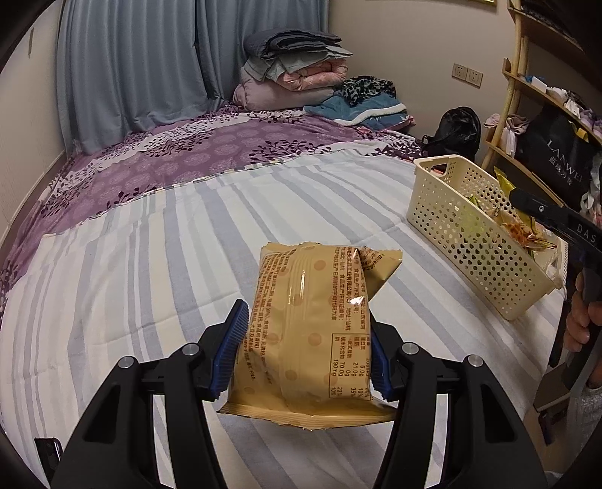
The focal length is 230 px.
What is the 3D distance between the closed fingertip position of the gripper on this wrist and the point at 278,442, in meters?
0.136

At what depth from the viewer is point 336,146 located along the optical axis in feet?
2.726

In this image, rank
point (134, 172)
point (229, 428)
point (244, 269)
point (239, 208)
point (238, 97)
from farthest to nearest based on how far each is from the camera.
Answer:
point (238, 97) → point (134, 172) → point (239, 208) → point (244, 269) → point (229, 428)

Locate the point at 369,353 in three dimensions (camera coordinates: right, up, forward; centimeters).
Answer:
(2.7, -4.0, 7.8)

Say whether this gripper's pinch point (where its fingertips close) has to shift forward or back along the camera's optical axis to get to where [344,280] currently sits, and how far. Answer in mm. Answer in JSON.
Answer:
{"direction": "back", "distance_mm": 39}

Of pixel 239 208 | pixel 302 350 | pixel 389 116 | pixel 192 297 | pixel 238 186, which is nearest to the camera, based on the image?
pixel 302 350

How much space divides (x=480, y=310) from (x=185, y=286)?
1.278 feet

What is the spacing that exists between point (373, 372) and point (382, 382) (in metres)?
0.012

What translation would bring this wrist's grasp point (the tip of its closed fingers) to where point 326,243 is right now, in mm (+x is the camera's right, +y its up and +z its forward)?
(38, 39, 190)

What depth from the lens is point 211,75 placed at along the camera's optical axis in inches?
40.12

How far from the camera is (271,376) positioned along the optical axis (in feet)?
0.268

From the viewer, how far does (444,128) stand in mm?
816

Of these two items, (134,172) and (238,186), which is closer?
(238,186)

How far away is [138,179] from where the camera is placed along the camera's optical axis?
0.619 meters

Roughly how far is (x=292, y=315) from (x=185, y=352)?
43mm

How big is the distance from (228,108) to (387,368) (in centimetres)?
149.6

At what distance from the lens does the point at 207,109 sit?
1.158 meters

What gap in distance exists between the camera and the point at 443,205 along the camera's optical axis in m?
0.282

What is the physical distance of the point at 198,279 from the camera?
0.272 m

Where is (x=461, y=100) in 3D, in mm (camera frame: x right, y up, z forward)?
(823, 743, 776)

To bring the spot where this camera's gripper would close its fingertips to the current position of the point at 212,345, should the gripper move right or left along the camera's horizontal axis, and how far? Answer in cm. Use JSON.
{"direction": "left", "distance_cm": 3.2}

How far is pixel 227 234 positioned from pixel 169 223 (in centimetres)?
13.1

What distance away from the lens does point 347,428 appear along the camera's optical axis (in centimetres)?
15.3

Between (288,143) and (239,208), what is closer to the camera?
(239,208)

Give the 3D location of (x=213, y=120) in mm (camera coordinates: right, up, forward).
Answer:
(-454, 677, 1054)

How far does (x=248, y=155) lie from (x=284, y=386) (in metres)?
0.777
